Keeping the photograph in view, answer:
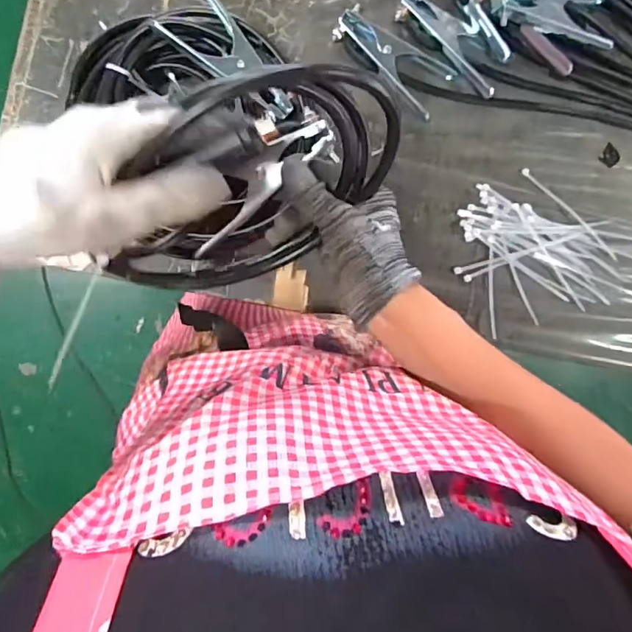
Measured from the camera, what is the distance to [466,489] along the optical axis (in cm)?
23.7

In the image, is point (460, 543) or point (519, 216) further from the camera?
point (519, 216)

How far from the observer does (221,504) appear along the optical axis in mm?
225

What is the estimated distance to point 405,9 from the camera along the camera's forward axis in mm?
478

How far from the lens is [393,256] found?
1.095 feet

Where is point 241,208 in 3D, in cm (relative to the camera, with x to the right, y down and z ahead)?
(-5.5, -8.1, 35.1)

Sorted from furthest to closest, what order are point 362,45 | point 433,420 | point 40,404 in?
point 40,404 → point 362,45 → point 433,420

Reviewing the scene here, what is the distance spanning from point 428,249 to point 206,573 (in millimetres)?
410

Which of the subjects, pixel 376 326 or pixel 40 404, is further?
pixel 40 404

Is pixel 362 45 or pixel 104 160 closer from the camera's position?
pixel 104 160

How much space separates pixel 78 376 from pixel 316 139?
108.4 cm

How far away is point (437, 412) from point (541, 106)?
410 mm

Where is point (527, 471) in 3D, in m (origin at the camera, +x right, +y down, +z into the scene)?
(0.093, 0.065, 0.250)

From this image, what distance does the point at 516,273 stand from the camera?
56.5cm

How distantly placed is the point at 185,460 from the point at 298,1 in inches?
17.94

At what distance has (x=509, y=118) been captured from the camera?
539mm

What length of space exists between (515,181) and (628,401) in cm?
112.6

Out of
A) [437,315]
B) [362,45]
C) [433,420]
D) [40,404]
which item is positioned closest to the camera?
[433,420]

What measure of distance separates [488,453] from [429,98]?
399 mm

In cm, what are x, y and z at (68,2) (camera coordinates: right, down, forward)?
(-24.2, -30.5, 42.0)

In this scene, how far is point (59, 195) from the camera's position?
0.218 meters

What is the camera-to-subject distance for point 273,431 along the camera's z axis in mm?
258

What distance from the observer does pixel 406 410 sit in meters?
0.310
